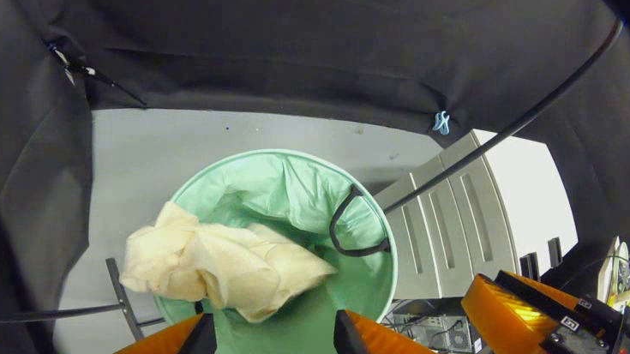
Guess how far the spot at 182,343 is from the lens. 0.096 m
From the spot at 166,349, how far is the spot at 188,328? 0.025 m
In terms of depth, which comes first from the camera: the spot at 188,328 or the spot at 405,164? the spot at 188,328
